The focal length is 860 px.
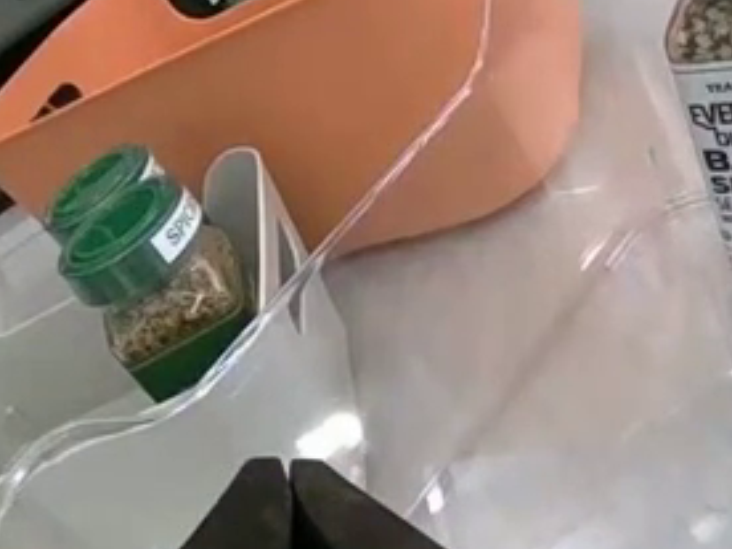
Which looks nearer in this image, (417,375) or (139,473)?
(139,473)

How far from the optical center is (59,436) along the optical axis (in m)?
0.38

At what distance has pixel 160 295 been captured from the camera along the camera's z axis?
0.24 meters

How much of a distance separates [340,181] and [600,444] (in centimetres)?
14.2

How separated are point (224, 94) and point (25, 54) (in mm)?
894

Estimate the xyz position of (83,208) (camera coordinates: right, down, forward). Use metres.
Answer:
(-0.090, -0.021, 0.266)

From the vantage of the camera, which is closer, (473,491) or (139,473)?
(139,473)

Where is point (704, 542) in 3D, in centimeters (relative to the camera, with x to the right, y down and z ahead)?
(8.2, 6.7, 22.3)

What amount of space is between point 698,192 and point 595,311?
0.06 metres

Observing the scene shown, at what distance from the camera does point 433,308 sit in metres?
0.34

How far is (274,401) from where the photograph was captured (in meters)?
0.24

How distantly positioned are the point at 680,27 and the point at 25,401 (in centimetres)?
30.5

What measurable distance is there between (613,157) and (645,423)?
135 mm

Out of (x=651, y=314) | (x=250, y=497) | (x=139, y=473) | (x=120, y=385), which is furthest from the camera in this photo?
(x=120, y=385)

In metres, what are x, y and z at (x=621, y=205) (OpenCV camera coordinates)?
(0.091, -0.024, 0.334)

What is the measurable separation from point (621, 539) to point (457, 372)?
0.290 feet

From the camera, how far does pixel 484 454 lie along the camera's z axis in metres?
0.27

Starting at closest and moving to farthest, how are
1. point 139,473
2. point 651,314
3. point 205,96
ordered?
point 139,473 < point 651,314 < point 205,96

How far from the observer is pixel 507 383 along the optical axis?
11.51 inches

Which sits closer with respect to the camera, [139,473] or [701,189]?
[139,473]

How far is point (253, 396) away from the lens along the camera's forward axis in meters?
0.23

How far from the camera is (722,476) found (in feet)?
0.77

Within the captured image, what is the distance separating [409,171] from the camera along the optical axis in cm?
33.8
